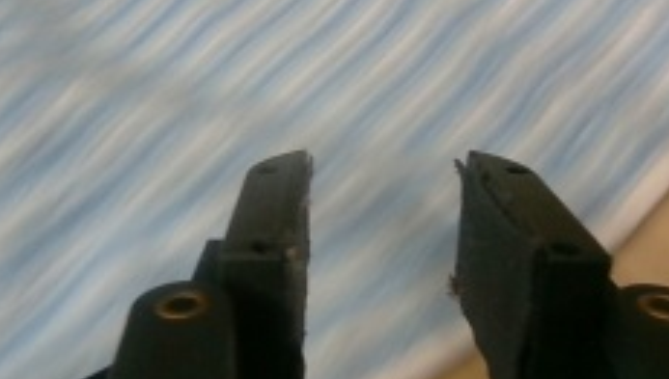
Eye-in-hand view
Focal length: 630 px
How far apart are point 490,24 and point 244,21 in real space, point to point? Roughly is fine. The Euclidean distance from point 490,24 to point 244,21 measures 9 centimetres.
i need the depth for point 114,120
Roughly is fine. In camera coordinates, point 114,120 has a depth of 23 centimetres.
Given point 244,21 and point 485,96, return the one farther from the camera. Comparing point 244,21 with point 485,96, the object at greater depth is point 244,21.
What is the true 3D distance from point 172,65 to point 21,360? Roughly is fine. A string stretched from point 172,65 to point 21,360 would measure 11 centimetres.
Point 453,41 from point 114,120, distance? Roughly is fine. The distance from point 453,41 to point 114,120 is 12 centimetres.
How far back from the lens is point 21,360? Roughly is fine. The scene depth at point 21,360 is 20 centimetres.
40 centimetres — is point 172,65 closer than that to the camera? Yes.
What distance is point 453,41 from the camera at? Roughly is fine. The range from the camera to point 453,41 is 21 centimetres.
